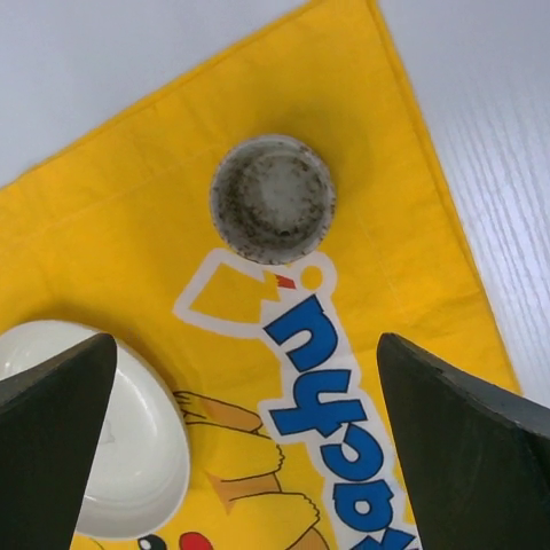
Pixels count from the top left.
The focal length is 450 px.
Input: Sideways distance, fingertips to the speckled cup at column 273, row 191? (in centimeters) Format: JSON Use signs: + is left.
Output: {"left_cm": -1.5}
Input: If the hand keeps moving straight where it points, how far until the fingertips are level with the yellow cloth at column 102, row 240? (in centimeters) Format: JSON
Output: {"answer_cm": 15.4}
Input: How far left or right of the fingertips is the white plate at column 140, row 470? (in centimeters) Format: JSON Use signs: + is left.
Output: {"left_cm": 9.4}
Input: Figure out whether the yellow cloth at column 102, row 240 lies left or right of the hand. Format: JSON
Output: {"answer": "left"}
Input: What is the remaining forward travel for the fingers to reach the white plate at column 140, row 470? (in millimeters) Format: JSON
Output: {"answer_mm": 39}
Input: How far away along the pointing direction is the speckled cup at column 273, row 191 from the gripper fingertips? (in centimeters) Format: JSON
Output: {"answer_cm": 14.2}
